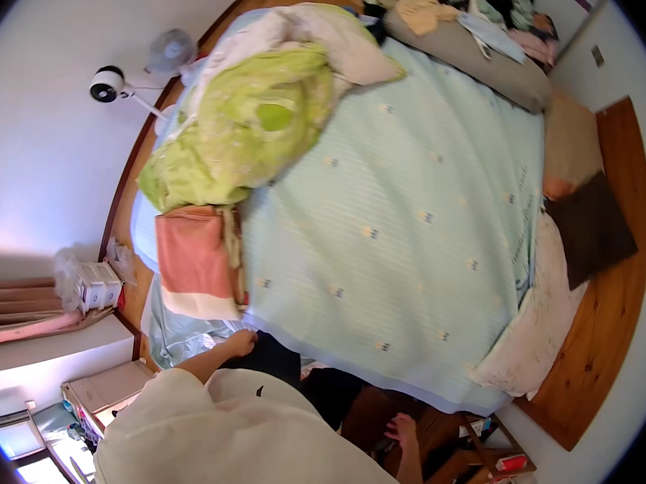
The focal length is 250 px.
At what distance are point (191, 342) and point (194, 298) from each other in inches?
35.38

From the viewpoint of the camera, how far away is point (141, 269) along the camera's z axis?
150.6 cm

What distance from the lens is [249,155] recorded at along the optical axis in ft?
2.16

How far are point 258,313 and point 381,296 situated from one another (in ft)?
1.38

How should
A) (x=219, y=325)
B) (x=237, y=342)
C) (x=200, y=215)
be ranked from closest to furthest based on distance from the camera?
(x=237, y=342) → (x=200, y=215) → (x=219, y=325)

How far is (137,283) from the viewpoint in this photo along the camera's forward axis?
151.7 cm

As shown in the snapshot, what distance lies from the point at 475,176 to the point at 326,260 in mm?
594

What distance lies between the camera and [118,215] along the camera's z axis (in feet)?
5.51

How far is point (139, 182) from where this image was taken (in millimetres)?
939

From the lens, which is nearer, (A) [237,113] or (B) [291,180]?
(A) [237,113]

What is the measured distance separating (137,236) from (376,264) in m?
1.10

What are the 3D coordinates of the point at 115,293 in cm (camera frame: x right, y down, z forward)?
(-173.9, 45.3, 150.4)

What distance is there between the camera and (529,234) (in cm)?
69.3

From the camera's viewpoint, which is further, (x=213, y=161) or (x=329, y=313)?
(x=329, y=313)

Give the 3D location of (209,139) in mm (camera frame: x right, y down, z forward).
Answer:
(-344, -310, 652)

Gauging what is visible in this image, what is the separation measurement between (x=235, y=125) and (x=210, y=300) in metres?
0.56

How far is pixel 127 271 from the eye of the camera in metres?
1.50

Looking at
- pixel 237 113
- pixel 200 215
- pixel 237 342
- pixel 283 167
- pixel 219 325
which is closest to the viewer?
pixel 237 342

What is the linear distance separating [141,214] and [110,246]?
113.4 centimetres

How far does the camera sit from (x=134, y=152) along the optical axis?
1591mm

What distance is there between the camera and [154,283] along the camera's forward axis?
4.849ft

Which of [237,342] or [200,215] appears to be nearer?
[237,342]

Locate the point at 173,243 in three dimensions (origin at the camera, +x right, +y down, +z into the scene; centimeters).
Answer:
(-51.6, 0.8, 74.8)
